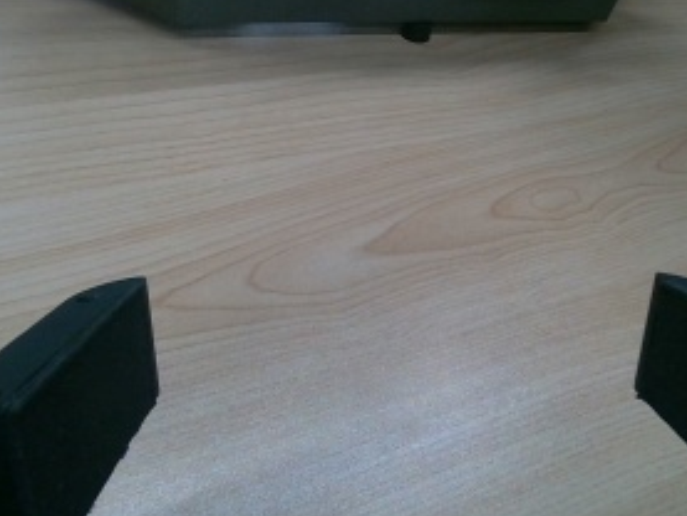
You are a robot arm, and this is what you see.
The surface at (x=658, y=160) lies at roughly 25.0 cm from the camera.
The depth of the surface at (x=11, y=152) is 19.1 cm.
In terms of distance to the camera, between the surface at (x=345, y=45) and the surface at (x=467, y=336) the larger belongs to the surface at (x=345, y=45).
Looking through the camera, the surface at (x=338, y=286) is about 17.5 cm away.
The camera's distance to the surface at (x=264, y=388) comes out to 14.8 cm.
